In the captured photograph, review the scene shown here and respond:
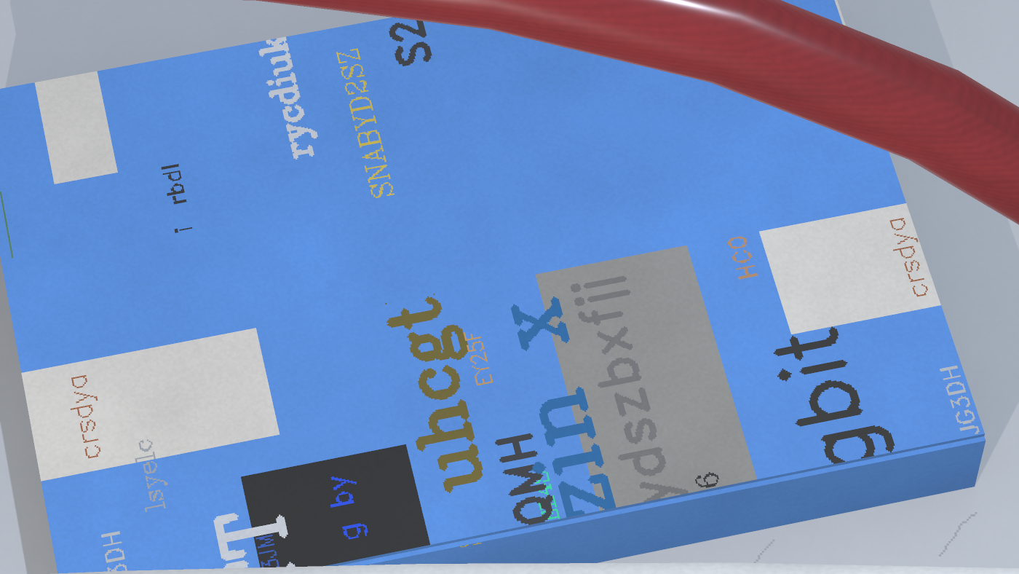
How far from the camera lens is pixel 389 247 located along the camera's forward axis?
2.328ft

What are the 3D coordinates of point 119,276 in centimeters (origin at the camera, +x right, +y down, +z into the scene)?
(-7.7, -0.2, 70.6)

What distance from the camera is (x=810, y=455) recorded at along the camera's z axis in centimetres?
68.5

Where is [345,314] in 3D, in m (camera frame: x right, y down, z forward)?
(-0.032, 0.005, 0.701)

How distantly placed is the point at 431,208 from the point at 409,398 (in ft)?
0.143

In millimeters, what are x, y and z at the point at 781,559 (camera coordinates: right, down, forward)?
(53, 53, 696)

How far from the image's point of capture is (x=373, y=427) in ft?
2.257

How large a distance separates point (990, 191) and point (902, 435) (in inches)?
11.57

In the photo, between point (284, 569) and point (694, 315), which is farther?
point (694, 315)

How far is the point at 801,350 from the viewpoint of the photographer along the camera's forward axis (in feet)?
2.289

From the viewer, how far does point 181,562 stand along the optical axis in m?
0.673

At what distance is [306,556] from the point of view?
673 millimetres

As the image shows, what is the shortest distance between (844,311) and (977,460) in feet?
0.128

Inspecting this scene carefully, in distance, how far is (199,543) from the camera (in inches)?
26.56

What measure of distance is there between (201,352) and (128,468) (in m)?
0.029

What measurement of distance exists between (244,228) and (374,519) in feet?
0.231

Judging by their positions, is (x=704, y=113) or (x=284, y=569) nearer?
(x=284, y=569)

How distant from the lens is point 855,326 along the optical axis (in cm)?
70.0

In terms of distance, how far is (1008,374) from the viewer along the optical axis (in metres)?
0.718

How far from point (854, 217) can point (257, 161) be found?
12.0cm
